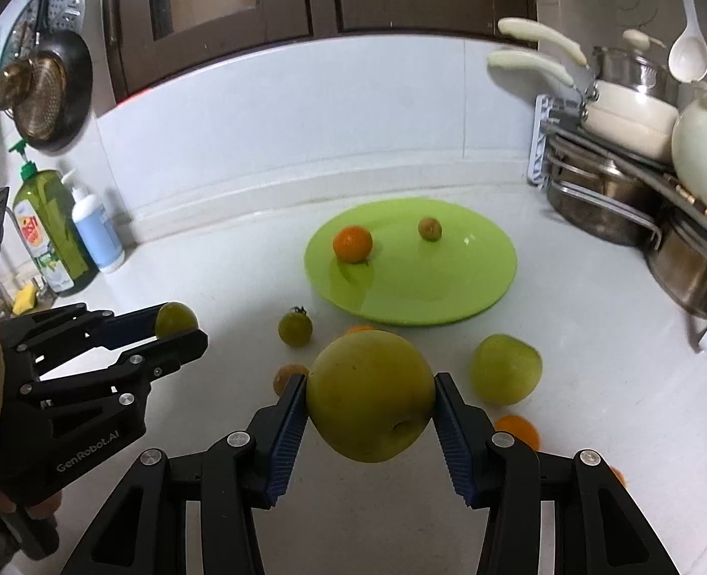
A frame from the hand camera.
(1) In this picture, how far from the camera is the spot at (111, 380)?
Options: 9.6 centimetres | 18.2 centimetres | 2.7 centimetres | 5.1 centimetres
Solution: 9.6 centimetres
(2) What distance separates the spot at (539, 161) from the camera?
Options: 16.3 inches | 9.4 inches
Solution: 16.3 inches
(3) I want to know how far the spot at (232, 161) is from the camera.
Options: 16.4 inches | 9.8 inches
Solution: 16.4 inches
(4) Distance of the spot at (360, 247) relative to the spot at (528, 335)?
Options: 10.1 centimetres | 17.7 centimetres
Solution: 17.7 centimetres
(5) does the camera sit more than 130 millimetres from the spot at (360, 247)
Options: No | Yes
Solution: Yes
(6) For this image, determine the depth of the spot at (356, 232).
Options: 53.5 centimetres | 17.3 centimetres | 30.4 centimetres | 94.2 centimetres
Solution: 30.4 centimetres
